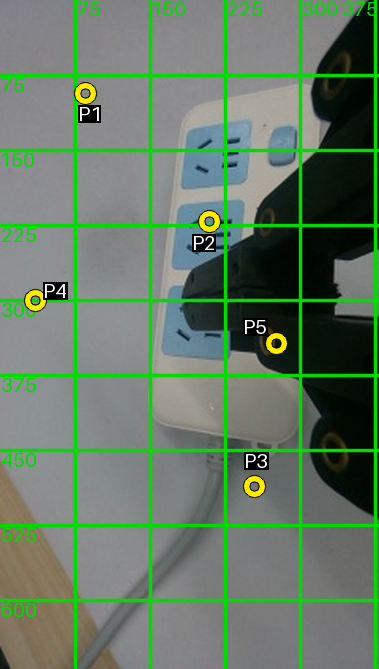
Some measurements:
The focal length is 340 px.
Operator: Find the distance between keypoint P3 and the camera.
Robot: Approx. 170 millimeters
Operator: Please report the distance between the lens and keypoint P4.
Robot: Approx. 238 millimeters
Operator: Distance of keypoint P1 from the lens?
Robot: Approx. 250 millimeters
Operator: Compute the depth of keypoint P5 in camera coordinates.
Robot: Approx. 70 millimeters
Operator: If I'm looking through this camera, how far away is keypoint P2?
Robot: Approx. 166 millimeters
